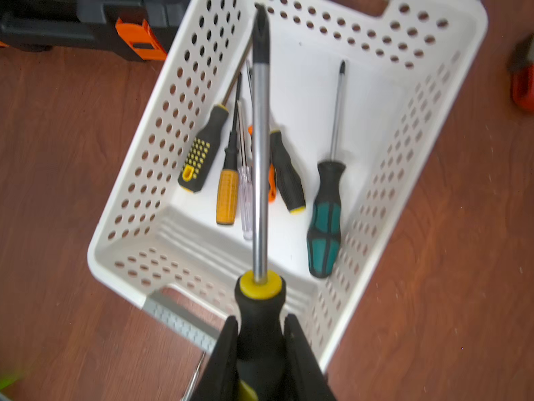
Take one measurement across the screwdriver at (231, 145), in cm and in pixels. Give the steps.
Physical size ≈ 15.7 cm
Opposite edges: (224, 225), (239, 74)
Size in the image = √((239 − 224)² + (225 − 74)²) = 152 px
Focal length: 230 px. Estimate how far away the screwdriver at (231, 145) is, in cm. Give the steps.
Distance from the camera = focal length × physical size ÷ size in the image = 230 × 15.7 ÷ 152 = 23.8 cm
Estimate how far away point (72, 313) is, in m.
0.29
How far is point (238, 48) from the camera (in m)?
0.26
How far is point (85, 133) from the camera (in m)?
0.29
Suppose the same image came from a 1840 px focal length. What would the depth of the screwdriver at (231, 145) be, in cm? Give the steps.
Distance from the camera = focal length × physical size ÷ size in the image = 1840 × 15.7 ÷ 152 = 190.1 cm
